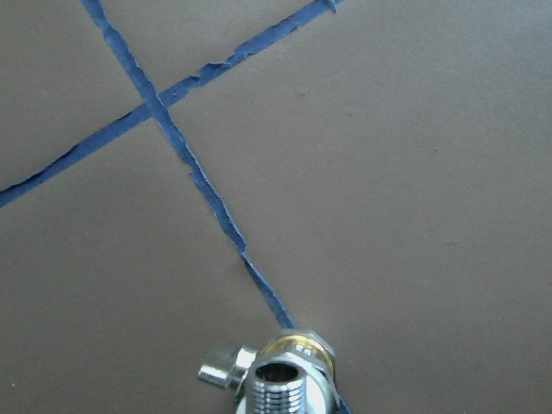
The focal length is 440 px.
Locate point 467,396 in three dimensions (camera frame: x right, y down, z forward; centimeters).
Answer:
(11.1, 11.0, 25.1)

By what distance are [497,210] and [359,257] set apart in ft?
0.29

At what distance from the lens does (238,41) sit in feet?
0.90

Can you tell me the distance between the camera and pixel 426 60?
27.1 centimetres

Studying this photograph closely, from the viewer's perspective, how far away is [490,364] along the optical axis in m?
0.25

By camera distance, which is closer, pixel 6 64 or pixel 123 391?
pixel 123 391

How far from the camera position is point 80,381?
254mm

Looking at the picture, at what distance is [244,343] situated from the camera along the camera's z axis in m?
0.26

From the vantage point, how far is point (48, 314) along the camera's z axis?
10.15 inches

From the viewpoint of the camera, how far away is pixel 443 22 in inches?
10.77

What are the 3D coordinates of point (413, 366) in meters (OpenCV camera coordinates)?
(0.080, 0.093, 0.253)

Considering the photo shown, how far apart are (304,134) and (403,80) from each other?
7.0 centimetres

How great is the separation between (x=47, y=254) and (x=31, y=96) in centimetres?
9.9

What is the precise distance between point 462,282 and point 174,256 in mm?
172

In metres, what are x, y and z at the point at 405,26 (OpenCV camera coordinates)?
(0.081, -0.112, 0.273)

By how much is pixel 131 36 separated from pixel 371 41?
0.491 ft

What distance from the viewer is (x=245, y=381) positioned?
17.4cm

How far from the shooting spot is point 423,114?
0.27 m

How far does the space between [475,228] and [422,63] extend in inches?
4.17
